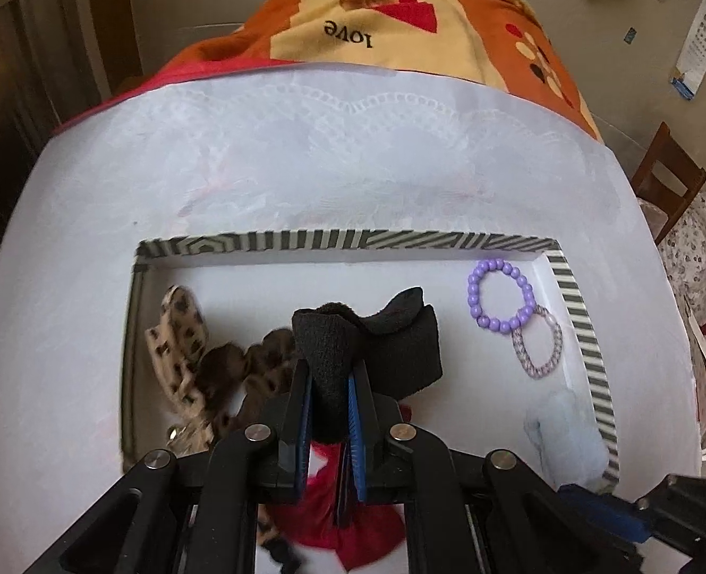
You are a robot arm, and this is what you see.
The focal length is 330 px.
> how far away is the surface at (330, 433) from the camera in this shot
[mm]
109
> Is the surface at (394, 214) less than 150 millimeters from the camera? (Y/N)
N
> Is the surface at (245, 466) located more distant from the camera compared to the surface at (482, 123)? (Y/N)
N
